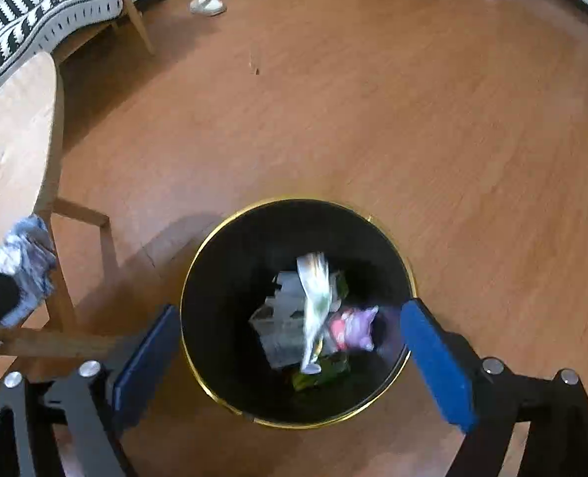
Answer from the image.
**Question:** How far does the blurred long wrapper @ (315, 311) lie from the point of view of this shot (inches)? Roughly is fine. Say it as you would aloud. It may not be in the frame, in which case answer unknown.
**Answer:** sixteen inches

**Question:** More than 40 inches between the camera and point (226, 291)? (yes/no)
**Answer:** no

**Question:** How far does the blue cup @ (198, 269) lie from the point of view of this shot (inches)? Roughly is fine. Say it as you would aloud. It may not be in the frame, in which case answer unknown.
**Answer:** unknown

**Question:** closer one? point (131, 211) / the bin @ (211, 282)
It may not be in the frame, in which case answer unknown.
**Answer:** the bin @ (211, 282)

